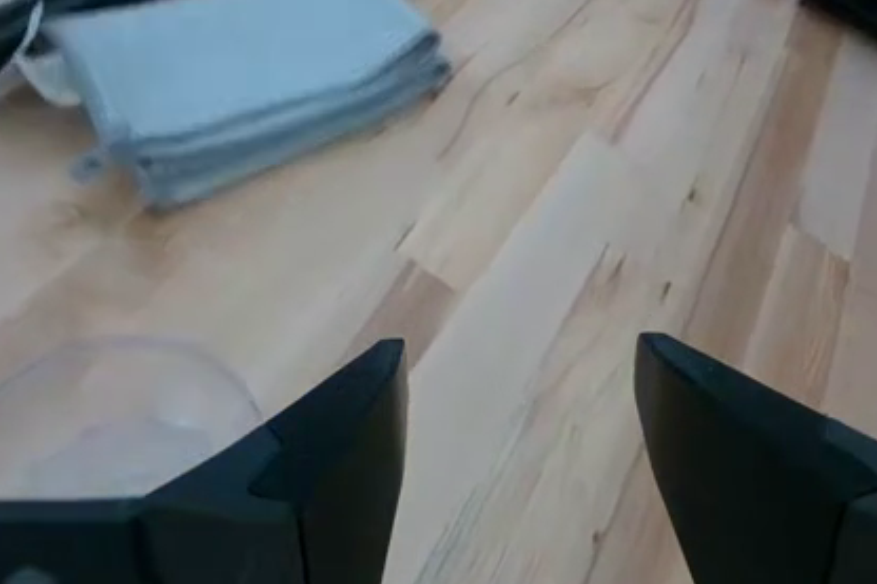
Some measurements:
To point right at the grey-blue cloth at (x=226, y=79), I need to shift 12 cm to the left and 2 cm up.
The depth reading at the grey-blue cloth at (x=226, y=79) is 32 cm.
